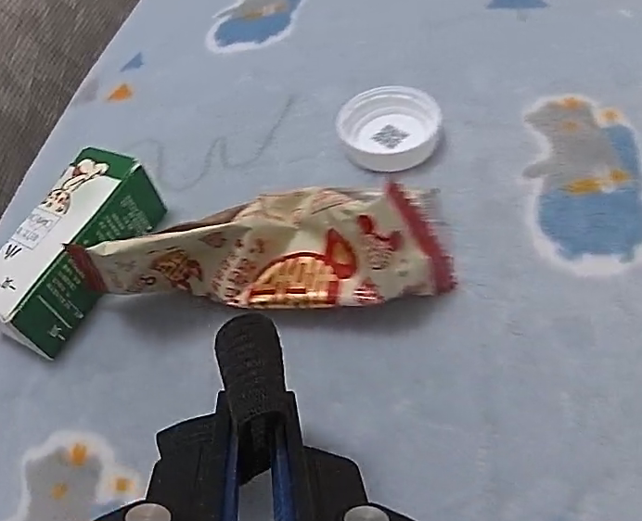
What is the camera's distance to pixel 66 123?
284mm

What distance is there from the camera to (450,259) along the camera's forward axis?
18.7cm

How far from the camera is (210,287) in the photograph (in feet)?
0.597

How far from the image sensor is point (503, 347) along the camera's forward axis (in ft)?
0.542

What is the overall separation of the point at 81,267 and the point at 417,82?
162 mm

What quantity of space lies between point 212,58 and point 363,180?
0.129 m

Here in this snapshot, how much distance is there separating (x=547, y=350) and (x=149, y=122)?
207mm

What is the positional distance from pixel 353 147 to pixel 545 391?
0.374 feet

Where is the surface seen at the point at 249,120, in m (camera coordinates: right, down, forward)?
(-0.032, -0.063, 0.250)

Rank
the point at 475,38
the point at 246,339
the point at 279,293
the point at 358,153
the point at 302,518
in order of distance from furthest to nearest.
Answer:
1. the point at 475,38
2. the point at 358,153
3. the point at 279,293
4. the point at 246,339
5. the point at 302,518

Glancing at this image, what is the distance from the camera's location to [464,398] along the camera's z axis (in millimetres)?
158

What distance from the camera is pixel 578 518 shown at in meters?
0.130

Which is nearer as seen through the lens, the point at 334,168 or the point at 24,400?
the point at 24,400

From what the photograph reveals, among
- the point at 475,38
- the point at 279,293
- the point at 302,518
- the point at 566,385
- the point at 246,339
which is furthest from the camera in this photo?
the point at 475,38

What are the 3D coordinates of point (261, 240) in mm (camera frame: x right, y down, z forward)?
(-18, -6, 172)

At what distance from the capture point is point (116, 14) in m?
0.697

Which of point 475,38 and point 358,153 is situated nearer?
point 358,153

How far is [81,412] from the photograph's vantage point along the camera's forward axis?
178 mm

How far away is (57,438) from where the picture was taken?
174 mm

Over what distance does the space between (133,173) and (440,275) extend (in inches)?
4.58

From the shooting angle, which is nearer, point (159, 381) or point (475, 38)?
point (159, 381)

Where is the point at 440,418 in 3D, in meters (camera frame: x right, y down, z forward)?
(0.035, 0.045, 0.156)
